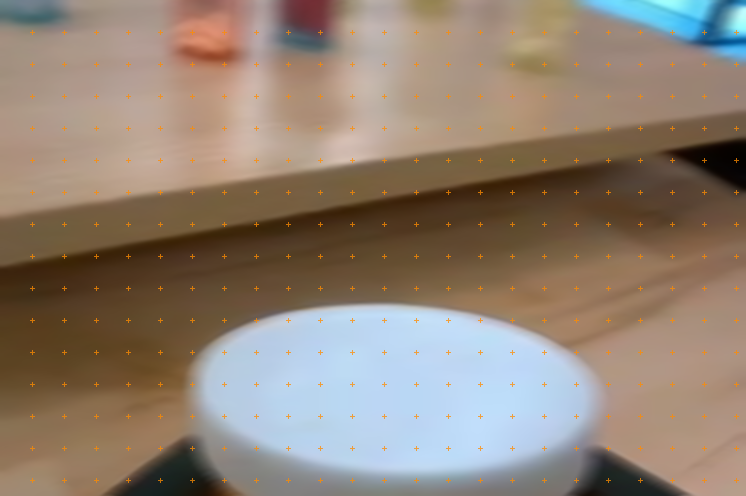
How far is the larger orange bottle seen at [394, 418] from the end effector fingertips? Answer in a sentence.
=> I'd put it at 3.7 centimeters.
